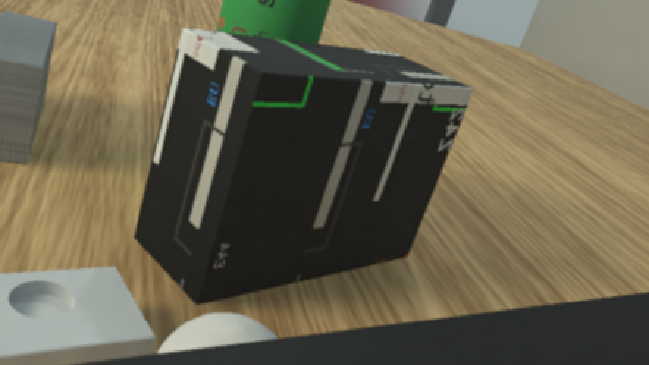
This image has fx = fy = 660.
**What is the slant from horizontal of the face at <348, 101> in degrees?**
90°.

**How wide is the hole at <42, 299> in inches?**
0.8 inches.

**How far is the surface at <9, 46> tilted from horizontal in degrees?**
0°.

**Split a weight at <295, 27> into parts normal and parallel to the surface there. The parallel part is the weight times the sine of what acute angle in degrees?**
90°.

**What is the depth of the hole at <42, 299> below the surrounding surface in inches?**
0.2 inches.

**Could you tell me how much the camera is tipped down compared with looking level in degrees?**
21°.

